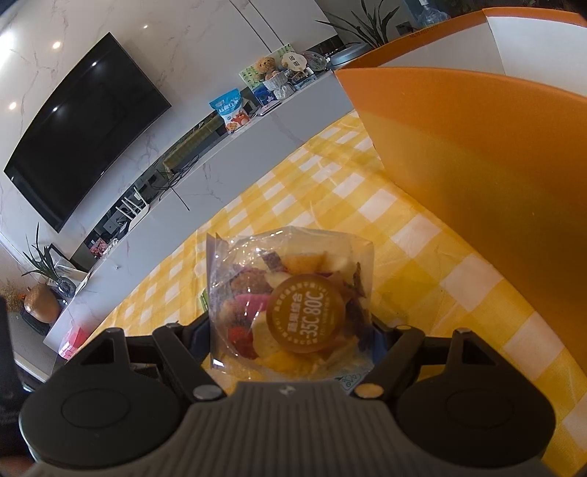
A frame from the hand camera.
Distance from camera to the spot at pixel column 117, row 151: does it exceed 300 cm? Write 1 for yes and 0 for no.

0

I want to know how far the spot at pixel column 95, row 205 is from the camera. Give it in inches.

Approx. 59.4 in.

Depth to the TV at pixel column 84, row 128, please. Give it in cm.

Approx. 118.1 cm.

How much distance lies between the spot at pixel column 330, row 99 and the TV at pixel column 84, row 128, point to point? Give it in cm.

Approx. 147.0 cm.

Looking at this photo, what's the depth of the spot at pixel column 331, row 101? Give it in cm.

Approx. 139.4 cm.

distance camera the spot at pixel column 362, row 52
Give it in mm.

Approx. 1090 mm.

